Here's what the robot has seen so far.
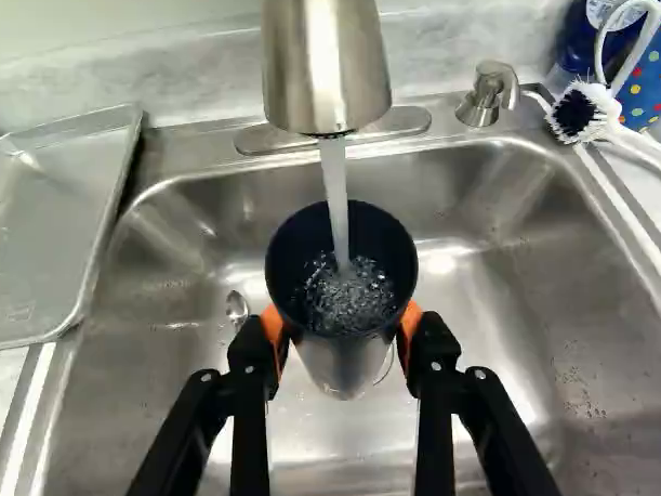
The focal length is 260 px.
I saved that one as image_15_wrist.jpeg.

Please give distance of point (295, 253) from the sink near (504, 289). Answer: 387 mm
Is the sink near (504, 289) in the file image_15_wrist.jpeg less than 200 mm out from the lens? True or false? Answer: False
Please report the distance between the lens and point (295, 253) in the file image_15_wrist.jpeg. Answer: 164 mm
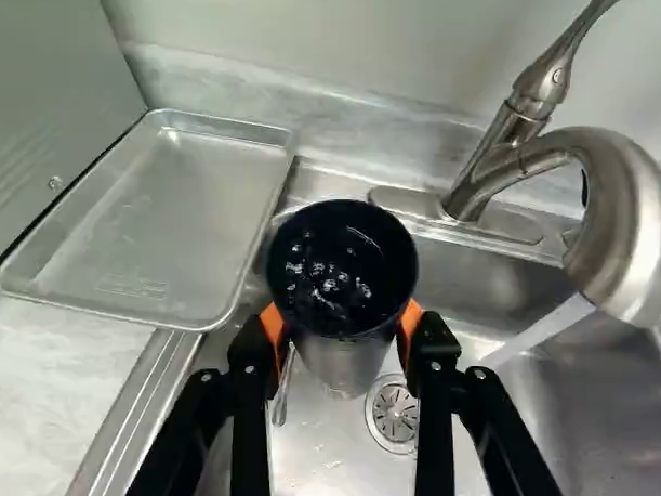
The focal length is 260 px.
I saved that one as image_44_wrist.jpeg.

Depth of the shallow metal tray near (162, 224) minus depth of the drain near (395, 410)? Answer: -104 mm
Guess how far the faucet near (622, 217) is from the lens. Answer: 118 mm
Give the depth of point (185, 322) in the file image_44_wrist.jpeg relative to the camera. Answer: 244 mm
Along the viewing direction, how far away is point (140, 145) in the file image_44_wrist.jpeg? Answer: 375 mm
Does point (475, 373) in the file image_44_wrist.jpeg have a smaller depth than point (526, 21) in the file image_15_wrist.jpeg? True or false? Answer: True
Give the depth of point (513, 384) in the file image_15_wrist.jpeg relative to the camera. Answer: 354 mm
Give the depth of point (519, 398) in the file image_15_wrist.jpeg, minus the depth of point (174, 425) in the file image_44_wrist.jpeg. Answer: 248 mm
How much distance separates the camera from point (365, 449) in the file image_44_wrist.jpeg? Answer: 387 mm
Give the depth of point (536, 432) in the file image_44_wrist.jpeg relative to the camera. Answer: 390 mm
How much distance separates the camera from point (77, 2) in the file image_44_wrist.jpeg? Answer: 268 mm
